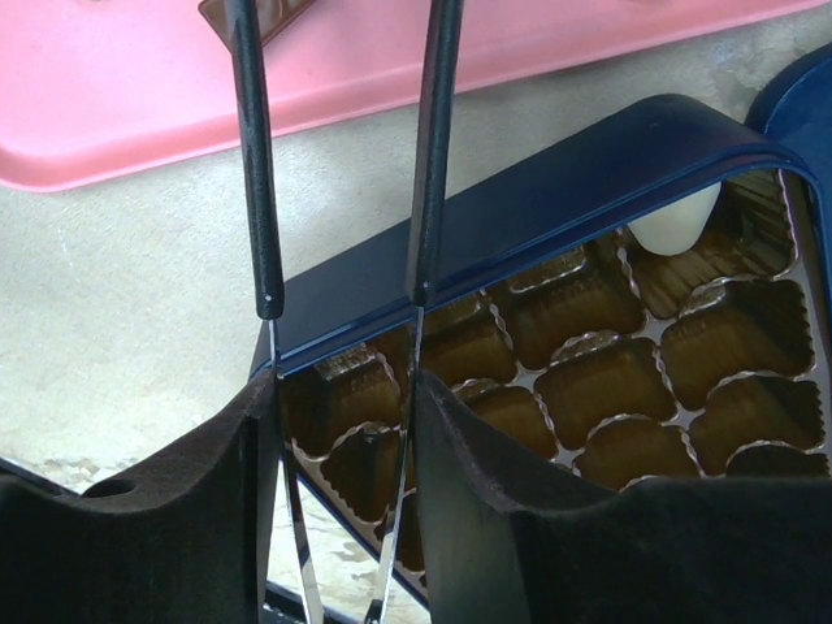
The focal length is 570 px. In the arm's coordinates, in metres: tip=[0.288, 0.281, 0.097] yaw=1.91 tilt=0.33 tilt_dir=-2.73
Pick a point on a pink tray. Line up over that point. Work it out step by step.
Pink tray: at (72, 91)
Where the gripper would land: (350, 313)
Offset right in the picture ≈ -0.094 m
Offset up in the picture ≈ 0.058 m
Picture right, in the arm's axes = (cos(yaw), sin(yaw)) = (cos(1.91), sin(1.91)) = (-0.333, 0.943)
Picture up, in the arm's axes = (-sin(yaw), cos(yaw)) = (-0.943, -0.333)
Move = offset right × picture right + offset up × picture up = -0.094 × (-0.333, 0.943) + 0.058 × (-0.943, -0.333) = (-0.023, -0.108) m
Goal = tip + move = (0.288, 0.281) + (-0.023, -0.108) = (0.265, 0.173) m
Distance to move = √((-0.023)² + (-0.108)²) = 0.110 m
Lined up before the move (within 0.02 m)? 0.110 ≥ 0.02, so no
